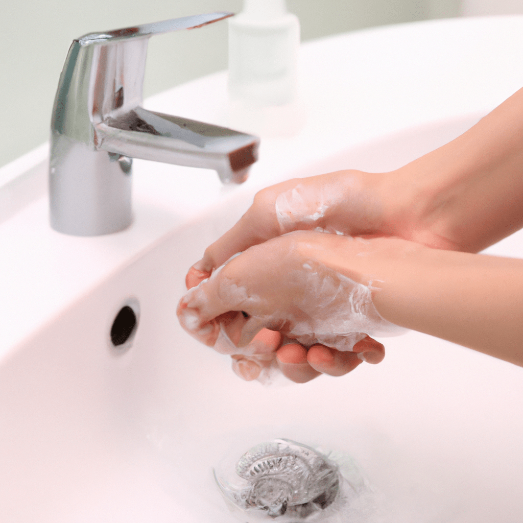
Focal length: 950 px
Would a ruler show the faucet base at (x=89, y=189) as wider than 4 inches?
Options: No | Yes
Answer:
No
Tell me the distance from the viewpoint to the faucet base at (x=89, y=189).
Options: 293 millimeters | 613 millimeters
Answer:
613 millimeters
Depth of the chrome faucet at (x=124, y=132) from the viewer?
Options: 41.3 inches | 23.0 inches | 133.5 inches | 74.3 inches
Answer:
23.0 inches
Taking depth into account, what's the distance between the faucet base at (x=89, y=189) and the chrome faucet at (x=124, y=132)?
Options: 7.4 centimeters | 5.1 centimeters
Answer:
5.1 centimeters
